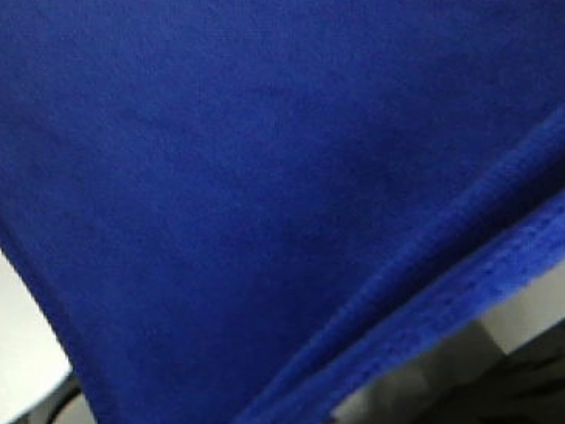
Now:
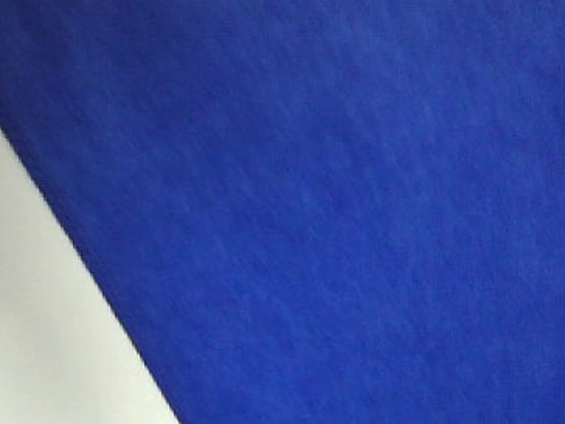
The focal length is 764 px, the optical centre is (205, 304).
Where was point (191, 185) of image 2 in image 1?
out of view
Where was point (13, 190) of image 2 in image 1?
out of view
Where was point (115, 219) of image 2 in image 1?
out of view
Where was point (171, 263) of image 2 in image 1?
out of view
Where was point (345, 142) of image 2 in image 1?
out of view
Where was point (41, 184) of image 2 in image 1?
out of view
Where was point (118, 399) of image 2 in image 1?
out of view
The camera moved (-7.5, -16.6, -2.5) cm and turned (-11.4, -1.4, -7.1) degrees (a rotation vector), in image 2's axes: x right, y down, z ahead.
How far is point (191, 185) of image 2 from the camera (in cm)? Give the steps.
In image 1: out of view, so can't triangulate
Depth ≈ 24.0 cm
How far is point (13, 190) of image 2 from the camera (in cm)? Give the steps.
In image 1: out of view, so can't triangulate
Depth ≈ 22.7 cm
